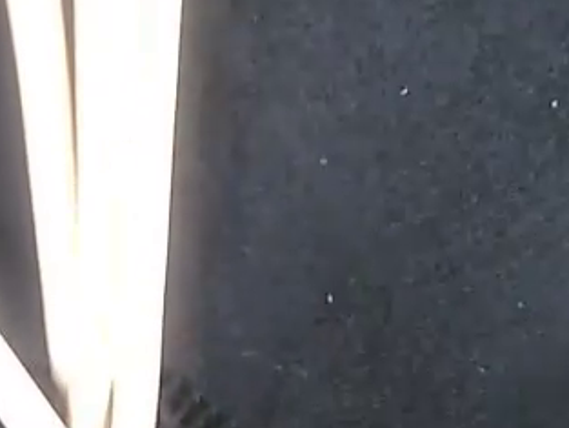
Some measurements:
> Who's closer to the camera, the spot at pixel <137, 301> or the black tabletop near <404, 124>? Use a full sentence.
Of the spot at pixel <137, 301> and the black tabletop near <404, 124>, the camera is closer to the spot at pixel <137, 301>.
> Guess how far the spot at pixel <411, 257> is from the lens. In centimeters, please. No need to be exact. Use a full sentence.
The distance from the camera to the spot at pixel <411, 257> is 16 cm.
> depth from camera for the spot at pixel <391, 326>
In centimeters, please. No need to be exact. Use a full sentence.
From the viewpoint of this photo, the spot at pixel <391, 326> is 17 cm away.
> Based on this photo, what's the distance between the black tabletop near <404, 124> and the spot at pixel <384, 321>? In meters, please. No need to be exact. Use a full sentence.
The black tabletop near <404, 124> and the spot at pixel <384, 321> sit about 0.04 m from each other.
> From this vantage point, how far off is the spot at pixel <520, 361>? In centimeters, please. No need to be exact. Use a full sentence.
Along the camera's viewing axis, the spot at pixel <520, 361> is 18 cm out.
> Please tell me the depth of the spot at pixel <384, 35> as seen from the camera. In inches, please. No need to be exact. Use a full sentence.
In camera coordinates, the spot at pixel <384, 35> has a depth of 6 in.
